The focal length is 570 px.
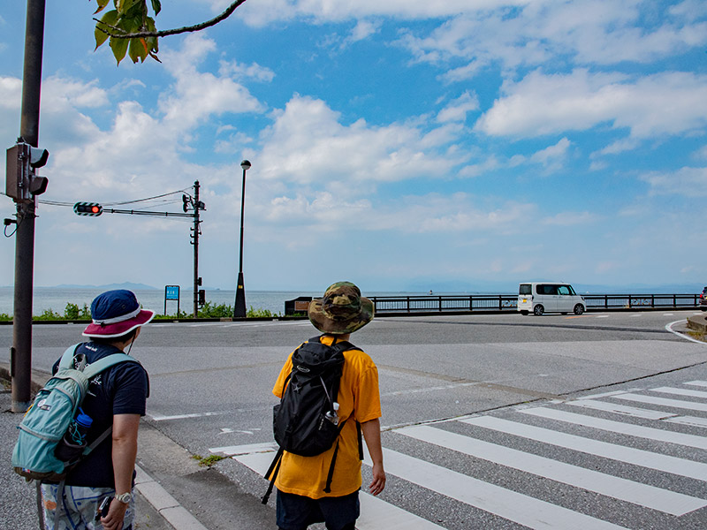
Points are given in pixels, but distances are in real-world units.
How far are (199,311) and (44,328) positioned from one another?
10977 mm

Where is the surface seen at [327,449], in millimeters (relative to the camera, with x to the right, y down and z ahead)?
(-121, 858, 2676)

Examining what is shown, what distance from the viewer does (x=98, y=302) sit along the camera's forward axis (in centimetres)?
268

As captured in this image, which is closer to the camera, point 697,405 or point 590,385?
point 697,405

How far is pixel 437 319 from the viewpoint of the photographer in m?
27.7

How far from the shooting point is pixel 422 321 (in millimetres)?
24547

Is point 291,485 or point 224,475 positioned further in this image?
point 224,475

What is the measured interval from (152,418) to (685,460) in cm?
585

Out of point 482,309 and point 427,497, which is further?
point 482,309

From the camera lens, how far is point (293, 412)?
2.69 metres

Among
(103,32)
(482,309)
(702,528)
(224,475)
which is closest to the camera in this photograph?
(103,32)

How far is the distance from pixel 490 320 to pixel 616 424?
19932 mm

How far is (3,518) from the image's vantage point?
3992mm

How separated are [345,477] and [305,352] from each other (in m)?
0.62

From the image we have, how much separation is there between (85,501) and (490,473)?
143 inches

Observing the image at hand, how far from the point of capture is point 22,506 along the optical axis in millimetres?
4207

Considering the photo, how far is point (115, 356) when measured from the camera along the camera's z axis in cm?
255

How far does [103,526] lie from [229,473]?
8.46ft

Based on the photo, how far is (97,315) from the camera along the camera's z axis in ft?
8.61

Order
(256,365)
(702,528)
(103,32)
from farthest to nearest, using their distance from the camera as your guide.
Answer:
(256,365), (702,528), (103,32)

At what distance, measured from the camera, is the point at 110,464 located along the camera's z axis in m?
2.55

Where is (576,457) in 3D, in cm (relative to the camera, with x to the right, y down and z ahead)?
(219, 188, 563)

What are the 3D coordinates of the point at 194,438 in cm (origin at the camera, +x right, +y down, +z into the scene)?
(-172, 188, 622)
